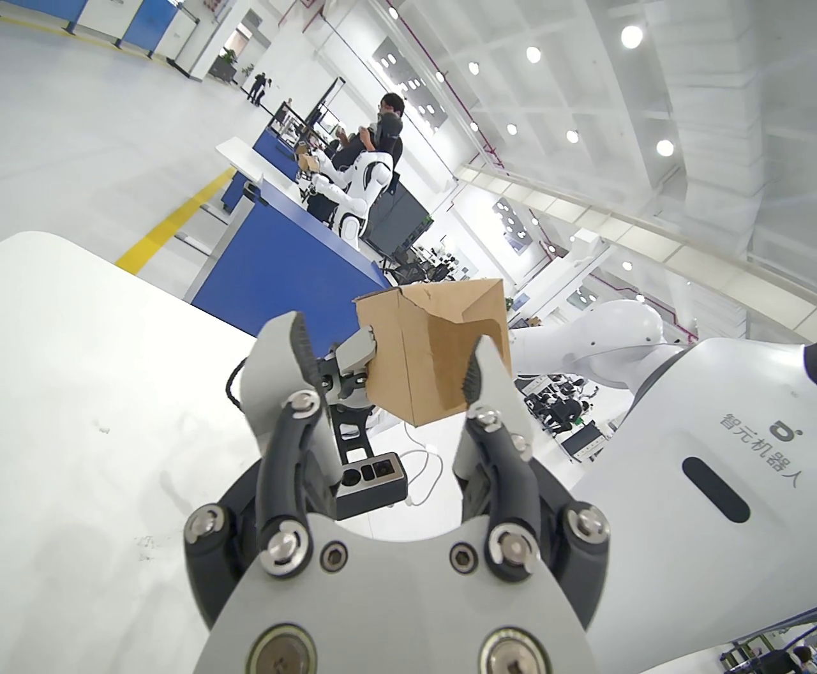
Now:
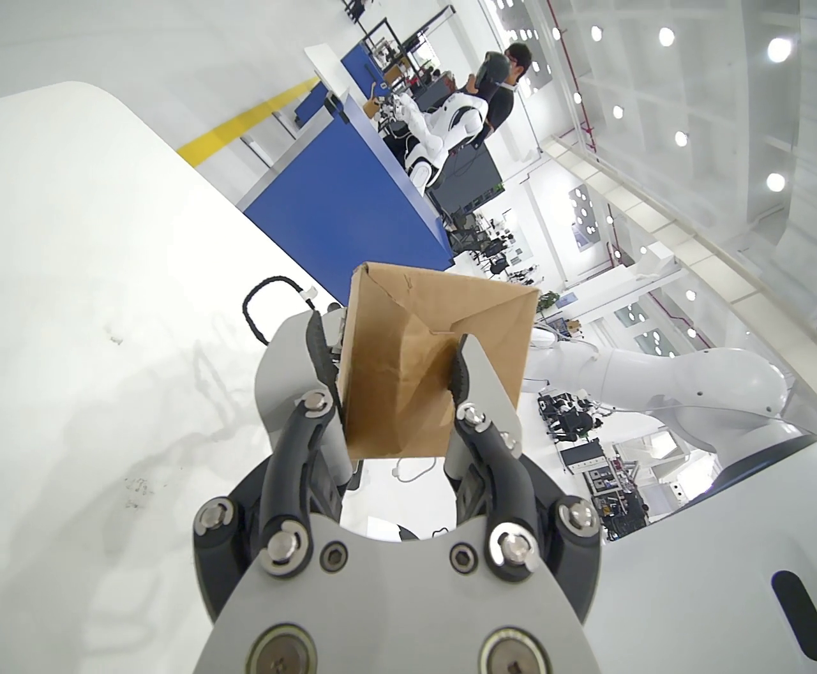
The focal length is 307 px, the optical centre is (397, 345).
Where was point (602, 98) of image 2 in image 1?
[495, 121]
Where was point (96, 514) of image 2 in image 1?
[111, 572]
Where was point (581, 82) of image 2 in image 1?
[473, 112]
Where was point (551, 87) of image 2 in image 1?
[449, 123]
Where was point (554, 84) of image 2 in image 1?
[450, 120]
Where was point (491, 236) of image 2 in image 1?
[435, 263]
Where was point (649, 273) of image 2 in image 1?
[584, 257]
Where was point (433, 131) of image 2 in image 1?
[350, 192]
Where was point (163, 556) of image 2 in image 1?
[174, 598]
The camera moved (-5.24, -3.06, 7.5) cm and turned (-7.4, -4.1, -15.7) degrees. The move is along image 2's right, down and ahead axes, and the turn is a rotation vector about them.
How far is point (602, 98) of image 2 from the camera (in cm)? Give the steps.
Match in image 1: (495, 121)
Lens distortion: too large to triangulate
Estimated depth ~ 490.7 cm
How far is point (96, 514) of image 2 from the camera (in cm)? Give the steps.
Match in image 1: (111, 572)
Lens distortion: too large to triangulate
Estimated depth ~ 20.7 cm
